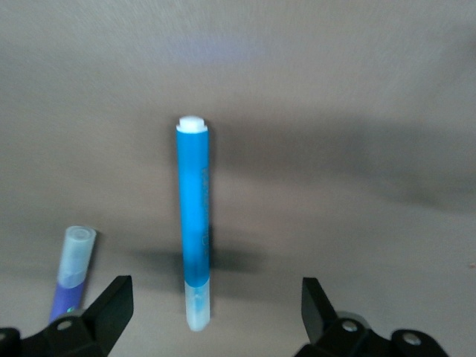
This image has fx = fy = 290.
up or down in the cam view to aim at the blue marker at (x=192, y=130)
Format: JSON
Answer:
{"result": "up"}
How far does the blue marker at (x=192, y=130) lie from the point of view of this shot (inches)? Format: JSON
Answer:
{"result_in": 5.4}
What side-to-side motion aligns the claw with the blue marker at (x=192, y=130) (inches)? Format: JSON Count right as positive.
Answer:
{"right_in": -0.5}
